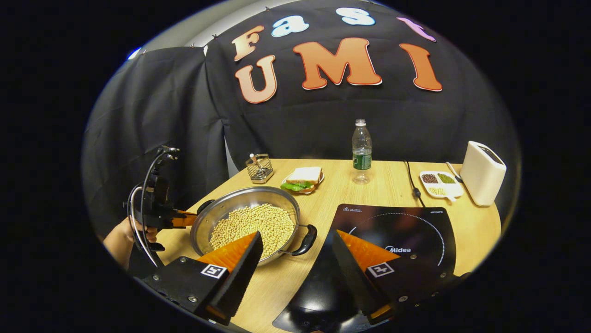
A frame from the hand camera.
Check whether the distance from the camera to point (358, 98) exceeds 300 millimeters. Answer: yes
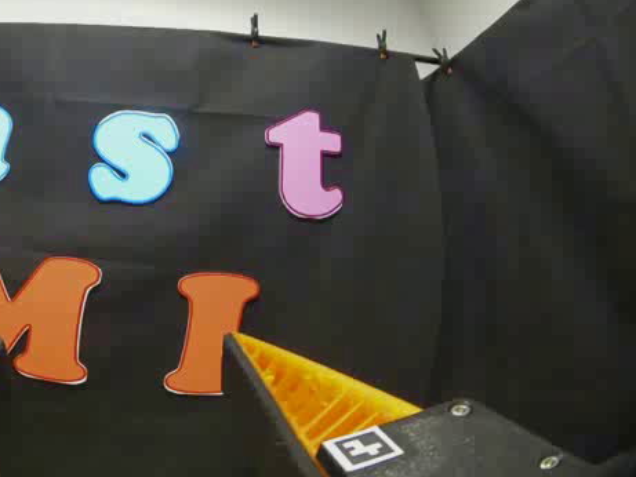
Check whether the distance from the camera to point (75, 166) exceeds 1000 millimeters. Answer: no
